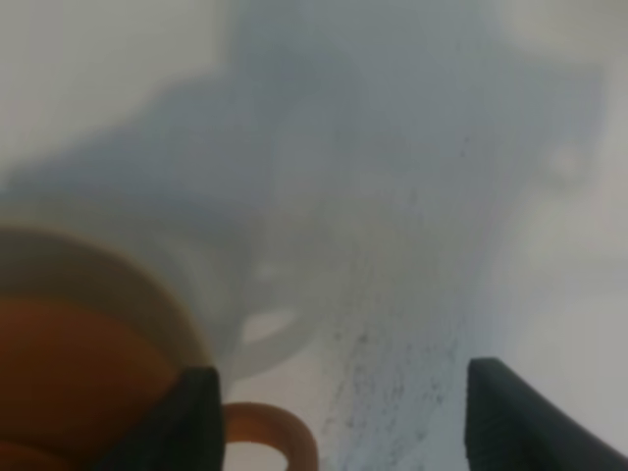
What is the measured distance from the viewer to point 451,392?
0.679 ft

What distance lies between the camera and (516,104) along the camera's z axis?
0.644ft

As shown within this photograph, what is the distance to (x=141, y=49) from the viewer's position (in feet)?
0.51

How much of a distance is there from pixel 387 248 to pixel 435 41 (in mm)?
65

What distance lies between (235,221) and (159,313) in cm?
3.3

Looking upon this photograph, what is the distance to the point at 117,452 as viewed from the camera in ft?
0.31

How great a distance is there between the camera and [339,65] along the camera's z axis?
0.570 feet

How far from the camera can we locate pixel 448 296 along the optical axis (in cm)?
20.0

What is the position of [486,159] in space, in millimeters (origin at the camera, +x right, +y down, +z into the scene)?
(57, -26, 195)

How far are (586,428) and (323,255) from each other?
92 millimetres

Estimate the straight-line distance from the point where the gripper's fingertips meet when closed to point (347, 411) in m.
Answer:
0.08

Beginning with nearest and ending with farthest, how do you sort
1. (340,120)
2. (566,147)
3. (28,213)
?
1. (28,213)
2. (340,120)
3. (566,147)

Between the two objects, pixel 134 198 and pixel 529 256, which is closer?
pixel 134 198

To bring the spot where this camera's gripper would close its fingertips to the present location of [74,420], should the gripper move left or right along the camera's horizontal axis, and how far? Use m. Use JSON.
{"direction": "left", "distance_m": 0.044}

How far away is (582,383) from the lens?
0.352 feet

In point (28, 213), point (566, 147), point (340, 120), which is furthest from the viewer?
point (566, 147)

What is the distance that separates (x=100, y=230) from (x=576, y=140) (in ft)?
0.52

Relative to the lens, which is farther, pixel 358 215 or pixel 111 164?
pixel 358 215

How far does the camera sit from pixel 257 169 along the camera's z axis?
0.558ft

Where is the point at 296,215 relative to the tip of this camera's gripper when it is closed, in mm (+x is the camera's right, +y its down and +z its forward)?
(-9, -38, 57)

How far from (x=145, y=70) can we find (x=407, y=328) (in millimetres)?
113

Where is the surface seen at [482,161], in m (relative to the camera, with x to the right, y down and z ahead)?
(0.056, -0.026, 0.195)

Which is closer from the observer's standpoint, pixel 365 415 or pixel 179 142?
pixel 179 142

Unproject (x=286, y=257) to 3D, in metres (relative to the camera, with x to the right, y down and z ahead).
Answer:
(-0.008, 0.005, 0.178)

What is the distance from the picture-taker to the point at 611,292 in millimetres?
223

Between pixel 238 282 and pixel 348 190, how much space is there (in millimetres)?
43

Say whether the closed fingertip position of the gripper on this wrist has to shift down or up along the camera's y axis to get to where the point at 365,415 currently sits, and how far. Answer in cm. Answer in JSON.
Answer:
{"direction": "down", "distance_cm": 2.8}
